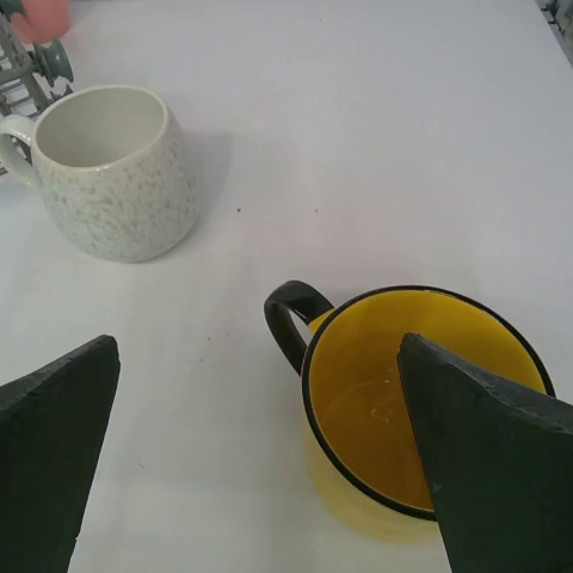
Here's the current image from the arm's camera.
### Which should a helper touch first if told to work through the objects from left to right in this photo, the speckled white mug at (x=111, y=173) or the tan mug at (x=363, y=460)?
The speckled white mug

### With a dark bar growing down from the image's top, would the speckled white mug at (x=111, y=173) stay uncovered longer than the tan mug at (x=363, y=460)?
No

### If the picture were rotated 270 degrees clockwise, would the tan mug at (x=363, y=460) appear below or above the speckled white mug at (x=111, y=173)?
Above

